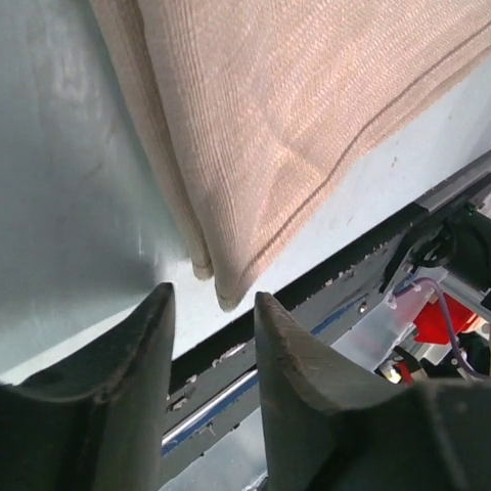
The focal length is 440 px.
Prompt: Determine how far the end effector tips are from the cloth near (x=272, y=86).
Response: Close to 7 cm.

